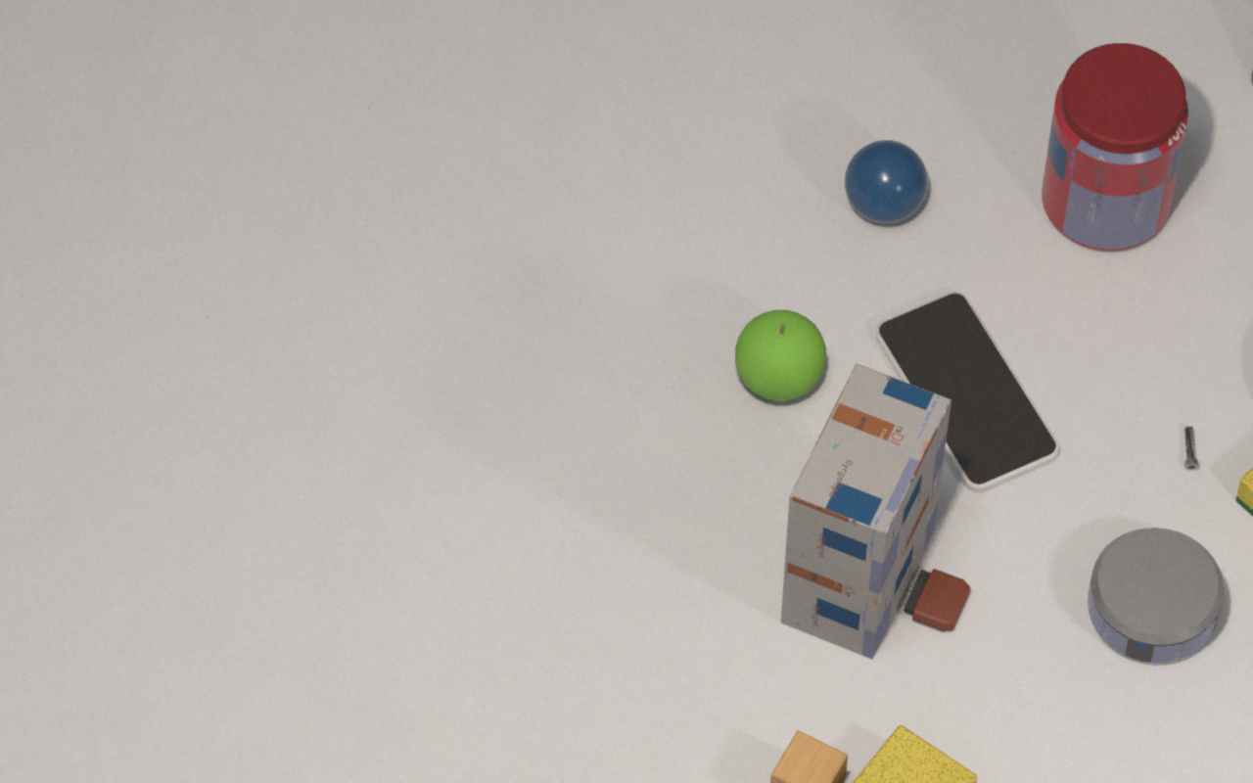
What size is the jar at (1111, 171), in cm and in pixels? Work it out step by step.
True span: about 14.7 cm
Opposite edges: (1100, 250), (1131, 44)
Span in the image = sqrt((1131 - 1100)^2 + (250 - 44)^2) = 208 px
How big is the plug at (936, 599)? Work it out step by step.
True span: about 3.8 cm
Opposite edges: (925, 625), (948, 574)
Span in the image = sqrt((948 - 925)^2 + (625 - 574)^2) = 56 px
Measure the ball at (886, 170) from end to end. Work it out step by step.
True span: about 5.6 cm
Opposite edges: (886, 140), (886, 223)
Span in the image = 223 - 140 = 83 px
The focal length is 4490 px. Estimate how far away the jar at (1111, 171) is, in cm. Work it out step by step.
Depth = focal length * true span / span in the image = 4490 * 14.7 / 208 = 317.3 cm
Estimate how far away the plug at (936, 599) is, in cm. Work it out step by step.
Depth = focal length * true span / span in the image = 4490 * 3.8 / 56 = 304.7 cm
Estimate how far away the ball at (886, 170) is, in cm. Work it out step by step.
Depth = focal length * true span / span in the image = 4490 * 5.6 / 83 = 302.9 cm
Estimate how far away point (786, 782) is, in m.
2.804
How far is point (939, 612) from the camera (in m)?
2.892
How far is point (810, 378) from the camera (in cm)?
295.4
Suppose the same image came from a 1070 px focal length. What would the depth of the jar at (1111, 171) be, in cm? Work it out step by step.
Depth = focal length * true span / span in the image = 1070 * 14.7 / 208 = 75.6 cm
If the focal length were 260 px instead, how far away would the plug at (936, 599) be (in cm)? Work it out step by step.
Depth = focal length * true span / span in the image = 260 * 3.8 / 56 = 17.6 cm
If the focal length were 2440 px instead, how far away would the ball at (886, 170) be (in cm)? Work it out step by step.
Depth = focal length * true span / span in the image = 2440 * 5.6 / 83 = 164.6 cm
